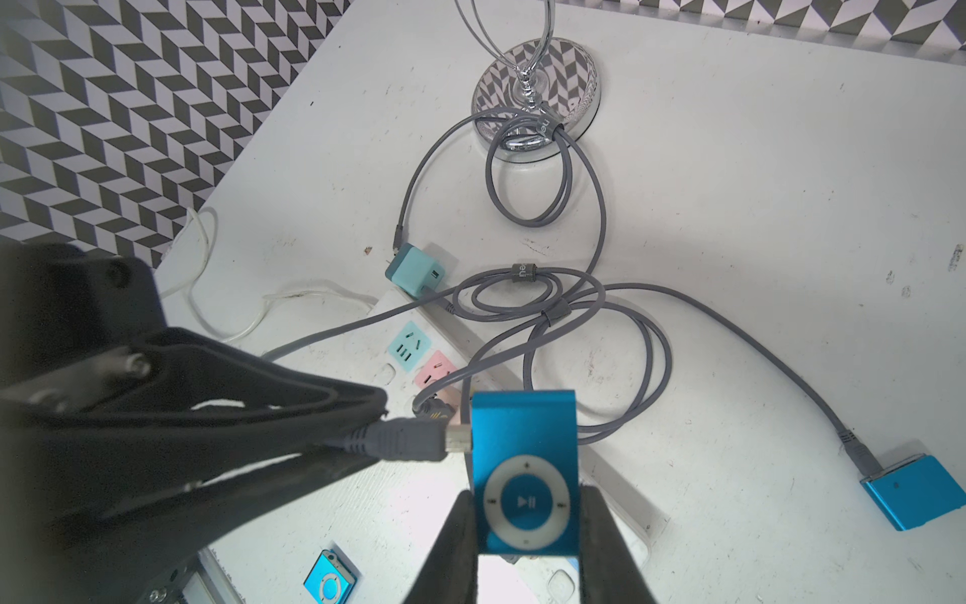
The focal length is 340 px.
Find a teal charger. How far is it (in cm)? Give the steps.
Location: (414, 271)
Opposite edges: (394, 258), (436, 286)
Apparent size = √((436 - 394)² + (286 - 258)²) = 50 px
Actual size ≈ 5.0 cm
Distance = focal length × actual size / apparent size = 340 × 5.0 / 50 = 34.0 cm
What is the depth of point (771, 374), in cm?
25.5
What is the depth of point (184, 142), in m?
0.49
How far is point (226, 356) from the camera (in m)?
0.10
